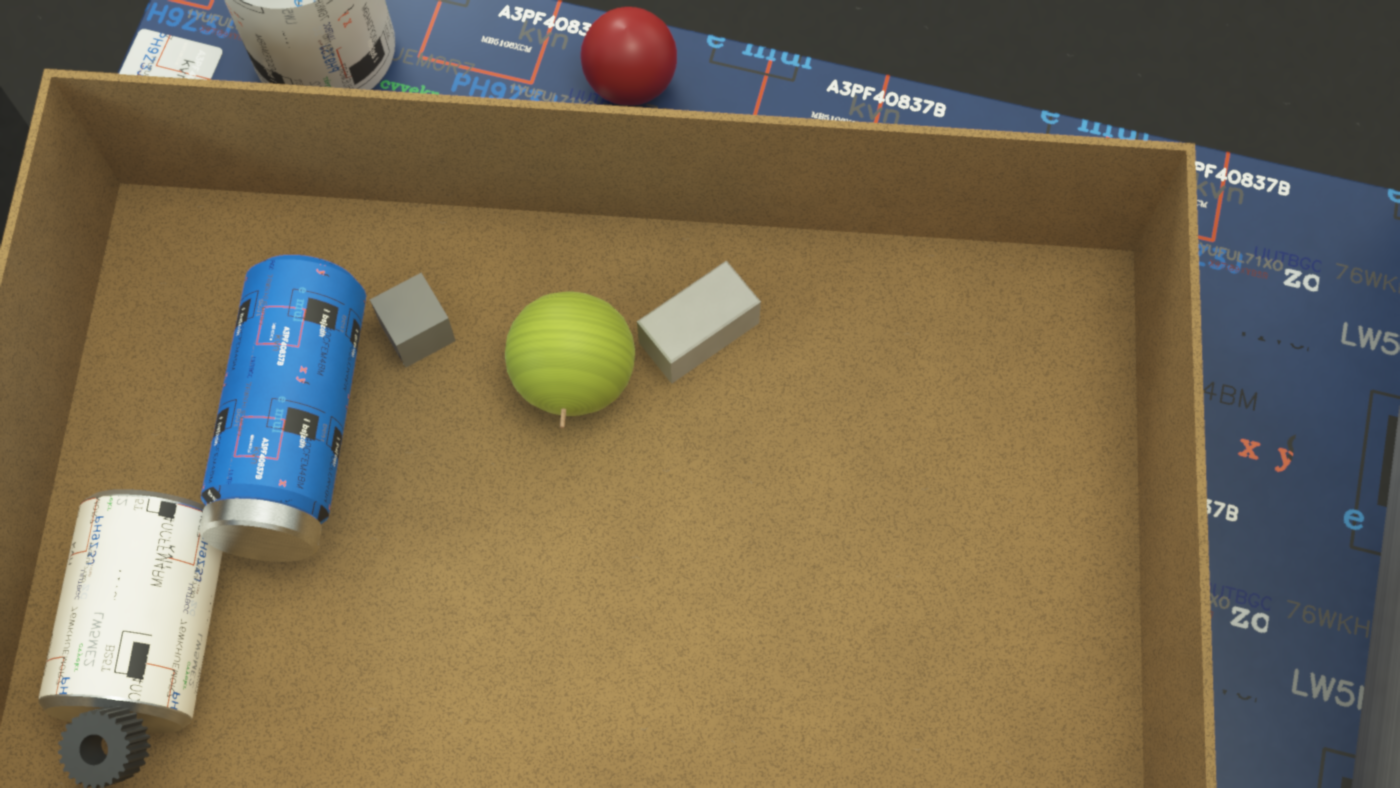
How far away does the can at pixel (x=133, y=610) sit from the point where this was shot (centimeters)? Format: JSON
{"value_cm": 85.6}
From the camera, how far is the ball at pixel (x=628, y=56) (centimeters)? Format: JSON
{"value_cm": 99.7}
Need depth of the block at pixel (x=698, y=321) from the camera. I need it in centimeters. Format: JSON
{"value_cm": 95.7}
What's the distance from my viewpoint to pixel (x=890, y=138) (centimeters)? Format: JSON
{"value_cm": 90.9}
